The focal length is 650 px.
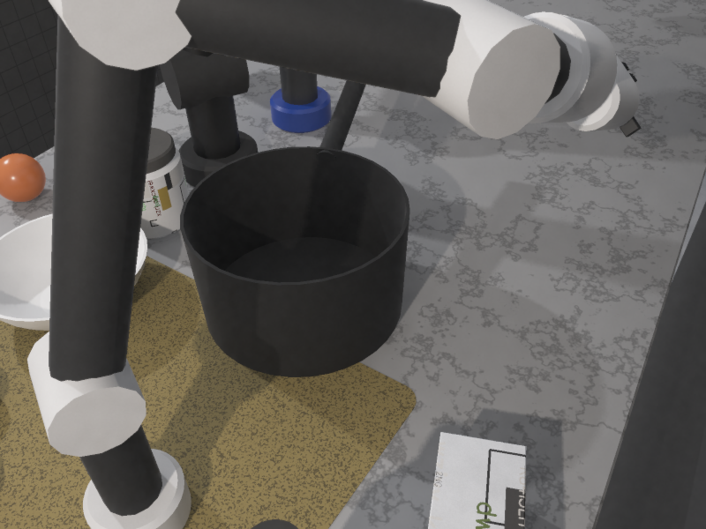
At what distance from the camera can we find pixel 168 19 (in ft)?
0.85

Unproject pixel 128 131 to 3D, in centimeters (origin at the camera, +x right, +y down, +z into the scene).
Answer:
(-9.9, -5.8, 28.7)

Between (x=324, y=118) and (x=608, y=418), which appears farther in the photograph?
(x=324, y=118)

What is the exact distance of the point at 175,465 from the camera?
18.72 inches

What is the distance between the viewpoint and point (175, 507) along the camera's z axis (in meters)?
0.45

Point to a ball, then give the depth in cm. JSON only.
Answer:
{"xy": [20, 177], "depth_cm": 74.6}

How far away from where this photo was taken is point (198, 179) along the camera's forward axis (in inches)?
30.78

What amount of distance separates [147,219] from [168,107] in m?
0.32

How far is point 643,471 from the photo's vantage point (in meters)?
0.91

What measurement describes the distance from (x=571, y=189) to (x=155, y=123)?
0.57m

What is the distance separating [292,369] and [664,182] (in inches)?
20.48

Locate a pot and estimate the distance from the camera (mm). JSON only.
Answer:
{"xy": [299, 241], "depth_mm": 712}

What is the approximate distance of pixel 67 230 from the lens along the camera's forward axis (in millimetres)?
307

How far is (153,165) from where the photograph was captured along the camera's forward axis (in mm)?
669

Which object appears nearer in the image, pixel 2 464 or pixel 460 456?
pixel 460 456

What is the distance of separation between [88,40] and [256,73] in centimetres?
81.5

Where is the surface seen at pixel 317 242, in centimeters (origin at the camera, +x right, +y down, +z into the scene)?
(-3.9, -2.3, 70.9)

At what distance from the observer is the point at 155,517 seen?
0.45 m
